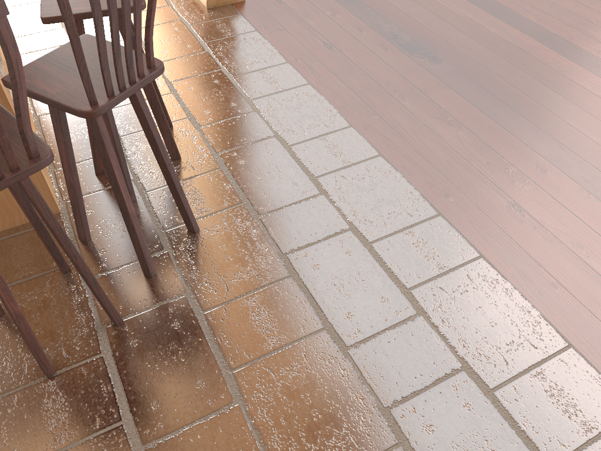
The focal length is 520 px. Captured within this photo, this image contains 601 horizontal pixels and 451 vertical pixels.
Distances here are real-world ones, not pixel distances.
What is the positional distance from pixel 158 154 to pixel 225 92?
129 cm

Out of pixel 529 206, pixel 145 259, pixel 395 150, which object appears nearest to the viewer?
pixel 145 259

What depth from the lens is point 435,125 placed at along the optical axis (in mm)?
3053

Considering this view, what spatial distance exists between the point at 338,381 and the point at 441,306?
562 millimetres

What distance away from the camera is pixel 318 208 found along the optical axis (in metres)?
2.57

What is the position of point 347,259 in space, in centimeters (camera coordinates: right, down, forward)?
(21, 15, 235)

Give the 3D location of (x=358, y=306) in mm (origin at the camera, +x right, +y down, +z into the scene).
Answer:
(244, 338, 2177)

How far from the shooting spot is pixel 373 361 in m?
2.00

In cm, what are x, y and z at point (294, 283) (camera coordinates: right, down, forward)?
(-2, 25, 226)

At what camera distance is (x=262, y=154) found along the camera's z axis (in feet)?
9.39

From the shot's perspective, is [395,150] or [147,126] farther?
[395,150]

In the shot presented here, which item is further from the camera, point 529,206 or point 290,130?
point 290,130

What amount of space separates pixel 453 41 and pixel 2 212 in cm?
310

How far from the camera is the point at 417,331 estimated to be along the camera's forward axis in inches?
82.5

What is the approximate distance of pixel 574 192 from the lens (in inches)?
105

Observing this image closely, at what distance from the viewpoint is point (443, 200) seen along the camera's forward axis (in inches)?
103

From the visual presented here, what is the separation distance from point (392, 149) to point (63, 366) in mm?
1941

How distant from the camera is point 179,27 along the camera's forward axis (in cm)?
388

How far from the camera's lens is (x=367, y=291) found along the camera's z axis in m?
2.23

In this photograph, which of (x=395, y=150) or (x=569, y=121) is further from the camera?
(x=569, y=121)

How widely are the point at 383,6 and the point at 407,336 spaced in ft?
9.90

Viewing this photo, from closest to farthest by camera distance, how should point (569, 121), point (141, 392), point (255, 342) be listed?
point (141, 392), point (255, 342), point (569, 121)

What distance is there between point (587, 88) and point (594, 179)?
0.93 metres
